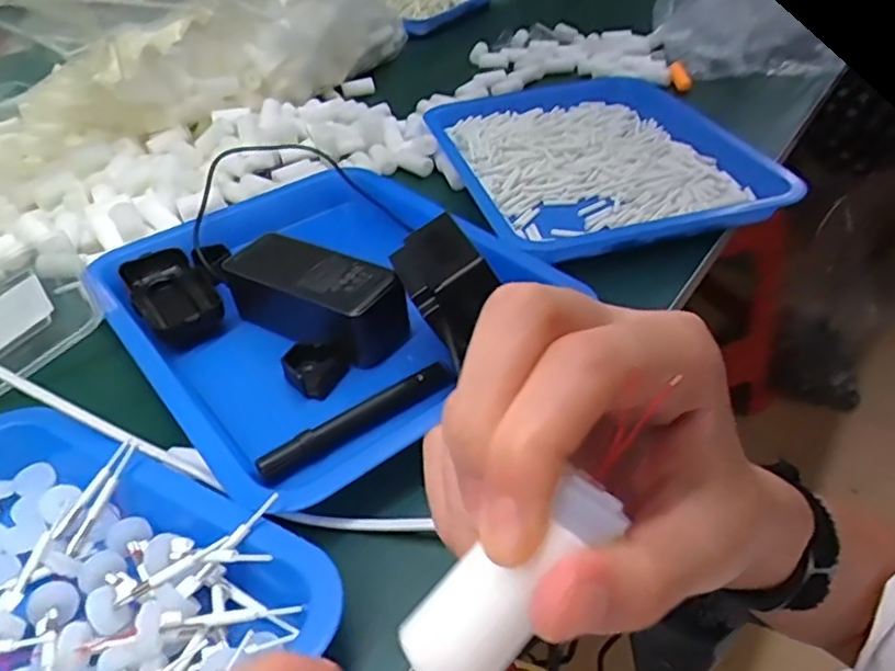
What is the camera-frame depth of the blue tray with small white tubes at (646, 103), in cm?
62.5
